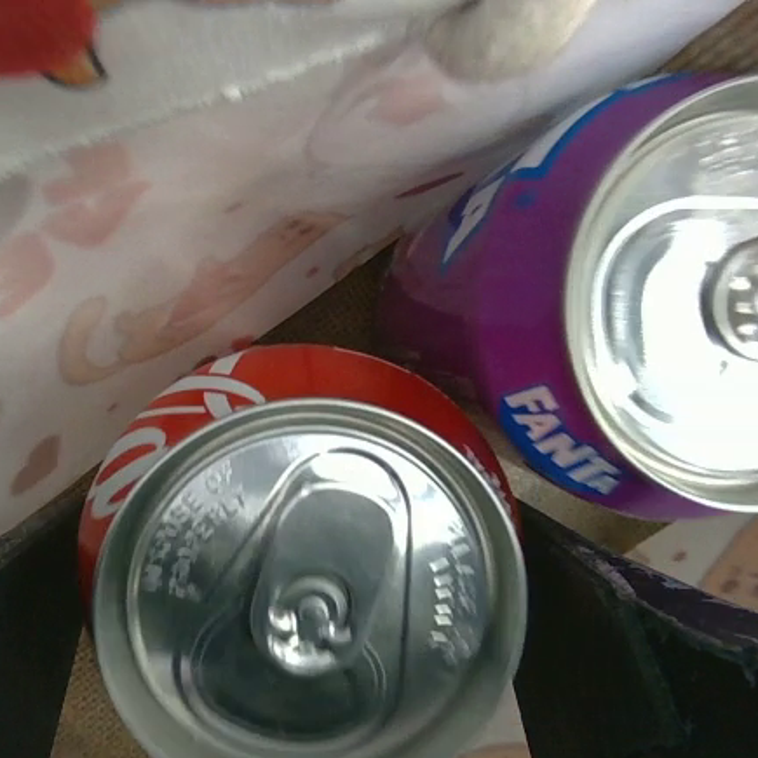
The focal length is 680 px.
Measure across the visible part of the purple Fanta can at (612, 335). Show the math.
Physical size ≈ 5.8 cm
Edge pixels: (612, 93), (612, 507)
Size in pixels = 507 - 93 = 414 px
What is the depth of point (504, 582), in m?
0.088
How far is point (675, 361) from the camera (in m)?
0.088
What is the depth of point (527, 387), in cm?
9.3
